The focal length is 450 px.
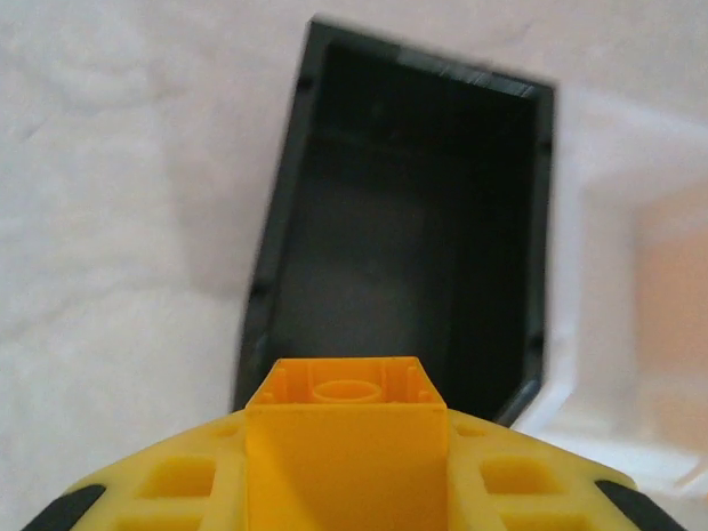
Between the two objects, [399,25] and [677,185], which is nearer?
[677,185]

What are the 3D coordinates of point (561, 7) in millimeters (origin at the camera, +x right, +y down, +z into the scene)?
(152, -189, 329)

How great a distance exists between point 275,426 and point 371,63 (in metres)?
0.181

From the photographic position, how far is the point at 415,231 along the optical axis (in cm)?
26.5

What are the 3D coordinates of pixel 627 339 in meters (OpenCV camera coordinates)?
(0.168, 0.046, 0.277)

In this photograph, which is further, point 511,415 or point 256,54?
point 256,54

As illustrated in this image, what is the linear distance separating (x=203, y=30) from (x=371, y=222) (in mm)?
156

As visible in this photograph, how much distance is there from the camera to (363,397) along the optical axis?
8.6 centimetres

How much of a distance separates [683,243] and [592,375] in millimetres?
92

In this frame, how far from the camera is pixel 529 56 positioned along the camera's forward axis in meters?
0.313

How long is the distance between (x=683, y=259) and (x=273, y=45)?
0.898 feet

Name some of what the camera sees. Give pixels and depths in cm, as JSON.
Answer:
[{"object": "small yellow-orange studded plastic brick", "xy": [348, 435], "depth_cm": 6.5}]

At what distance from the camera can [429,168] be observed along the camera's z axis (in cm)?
27.5

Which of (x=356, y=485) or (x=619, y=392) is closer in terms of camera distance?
(x=356, y=485)

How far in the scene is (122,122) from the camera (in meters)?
0.247

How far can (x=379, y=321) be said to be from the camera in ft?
0.819

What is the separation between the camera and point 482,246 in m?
0.235

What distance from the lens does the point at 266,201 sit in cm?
25.4
